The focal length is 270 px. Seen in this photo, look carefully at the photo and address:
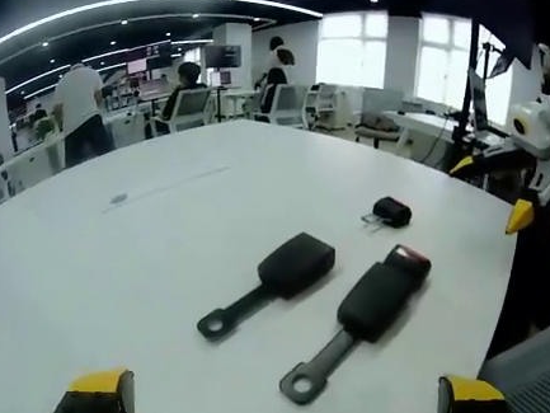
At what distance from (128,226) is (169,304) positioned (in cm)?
17.6

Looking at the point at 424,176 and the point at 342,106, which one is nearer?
the point at 424,176

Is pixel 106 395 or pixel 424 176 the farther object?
pixel 424 176

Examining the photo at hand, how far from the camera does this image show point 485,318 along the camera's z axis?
20.8 cm

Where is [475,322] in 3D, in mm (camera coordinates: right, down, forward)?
(210, 111, 205)

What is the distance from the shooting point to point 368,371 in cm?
17.2

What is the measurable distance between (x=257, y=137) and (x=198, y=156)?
0.730ft

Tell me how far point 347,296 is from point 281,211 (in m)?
0.194

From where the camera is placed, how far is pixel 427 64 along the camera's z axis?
3.459 meters

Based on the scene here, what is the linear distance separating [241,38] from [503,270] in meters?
6.213

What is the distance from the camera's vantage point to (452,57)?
309.8 centimetres

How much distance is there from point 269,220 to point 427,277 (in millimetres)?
217

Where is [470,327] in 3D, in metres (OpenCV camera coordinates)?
(0.200, 0.114, 0.201)

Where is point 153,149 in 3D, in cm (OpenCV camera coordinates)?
(-35.5, -17.8, 72.9)

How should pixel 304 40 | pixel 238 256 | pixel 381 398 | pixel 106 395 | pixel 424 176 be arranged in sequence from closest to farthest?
1. pixel 106 395
2. pixel 381 398
3. pixel 238 256
4. pixel 424 176
5. pixel 304 40

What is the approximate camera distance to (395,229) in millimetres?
357

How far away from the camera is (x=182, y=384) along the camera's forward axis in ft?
0.521

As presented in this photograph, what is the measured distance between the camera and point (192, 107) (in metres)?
1.981

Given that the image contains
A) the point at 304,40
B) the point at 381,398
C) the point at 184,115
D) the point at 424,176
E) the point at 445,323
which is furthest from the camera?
the point at 304,40

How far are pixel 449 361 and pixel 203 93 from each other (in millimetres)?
2206

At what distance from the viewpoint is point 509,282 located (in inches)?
9.94

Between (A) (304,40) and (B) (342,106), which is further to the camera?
(A) (304,40)

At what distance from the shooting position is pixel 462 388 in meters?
0.067
